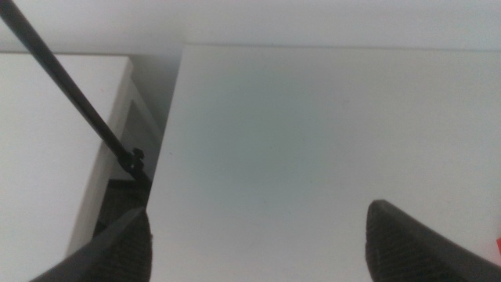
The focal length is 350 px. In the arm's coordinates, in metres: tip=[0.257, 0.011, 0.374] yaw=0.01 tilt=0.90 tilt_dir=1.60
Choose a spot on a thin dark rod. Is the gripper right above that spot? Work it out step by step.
Thin dark rod: at (71, 94)
Going straight down, the gripper lands: below the image
Gap right in the image ≈ -0.243 m
Gap up in the image ≈ 0.259 m
Image right, in the arm's axes = (cos(yaw), sin(yaw)) = (cos(0.01), sin(0.01)) = (1.000, 0.010)
Image up, in the arm's axes = (-sin(yaw), cos(yaw)) = (-0.010, 1.000)
Move = gap right × image right + gap up × image up = -0.243 × (1.000, 0.010) + 0.259 × (-0.010, 1.000) = (-0.246, 0.257) m
Goal = tip + move = (0.257, 0.011) + (-0.246, 0.257) = (0.011, 0.268) m
Distance to move = √((-0.246)² + 0.257²) = 0.356 m
Lined up (within 0.02 m)? 0.356 ≥ 0.02, so no
